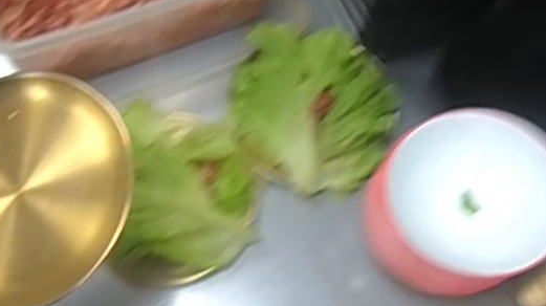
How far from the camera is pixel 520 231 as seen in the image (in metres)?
0.537

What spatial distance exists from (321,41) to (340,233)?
0.190m

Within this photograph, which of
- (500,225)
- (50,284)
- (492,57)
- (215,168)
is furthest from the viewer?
(492,57)

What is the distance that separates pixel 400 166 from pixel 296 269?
5.56 inches

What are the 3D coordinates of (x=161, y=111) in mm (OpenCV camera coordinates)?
(-113, -41, 635)

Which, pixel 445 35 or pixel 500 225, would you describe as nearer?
pixel 500 225

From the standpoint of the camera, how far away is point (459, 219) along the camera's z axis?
548 millimetres

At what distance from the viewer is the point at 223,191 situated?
0.609 meters

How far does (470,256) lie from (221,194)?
22.7 cm

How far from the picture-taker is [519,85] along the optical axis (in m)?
0.698

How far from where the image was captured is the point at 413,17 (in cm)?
63.0

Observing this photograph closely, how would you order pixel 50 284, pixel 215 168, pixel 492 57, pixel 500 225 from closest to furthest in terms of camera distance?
1. pixel 50 284
2. pixel 500 225
3. pixel 215 168
4. pixel 492 57

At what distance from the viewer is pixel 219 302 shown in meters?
0.585

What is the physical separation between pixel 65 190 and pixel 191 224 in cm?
17.7

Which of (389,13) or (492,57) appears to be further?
(492,57)

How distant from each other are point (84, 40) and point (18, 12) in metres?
0.089

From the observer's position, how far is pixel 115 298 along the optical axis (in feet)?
1.998

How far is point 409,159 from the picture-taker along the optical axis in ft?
1.771

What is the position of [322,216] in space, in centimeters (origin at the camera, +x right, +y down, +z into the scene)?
(4.6, 6.1, 61.6)

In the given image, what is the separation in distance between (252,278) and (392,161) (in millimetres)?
171

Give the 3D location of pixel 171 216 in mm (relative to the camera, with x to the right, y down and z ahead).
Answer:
(-93, 58, 572)

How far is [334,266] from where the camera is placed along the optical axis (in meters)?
0.602
